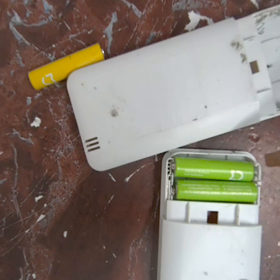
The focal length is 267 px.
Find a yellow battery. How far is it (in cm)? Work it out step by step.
Location: (67, 67)
Edge pixels: (30, 82), (103, 52)
Size in the image = √((103 − 30)² + (82 − 52)²) = 79 px
True size ≈ 4.5 cm
Distance = focal length × true size ÷ size in the image = 267 × 4.5 ÷ 79 = 15.2 cm
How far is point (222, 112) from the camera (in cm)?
13.8
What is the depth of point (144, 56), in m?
0.140
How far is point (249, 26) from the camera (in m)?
0.140
